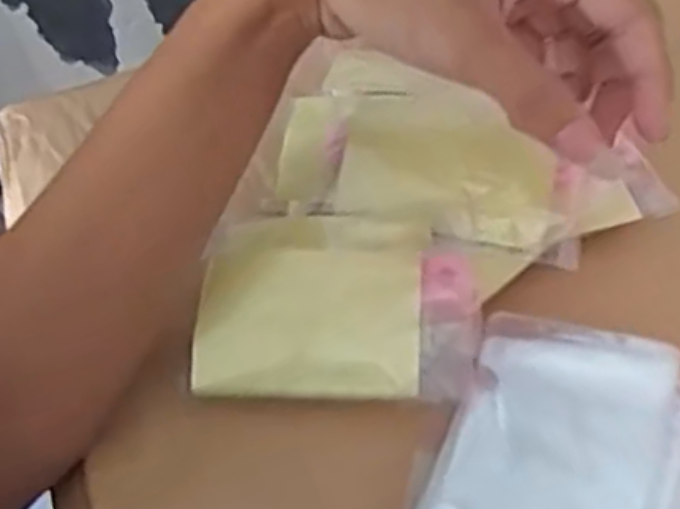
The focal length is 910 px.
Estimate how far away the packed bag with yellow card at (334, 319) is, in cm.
38.0
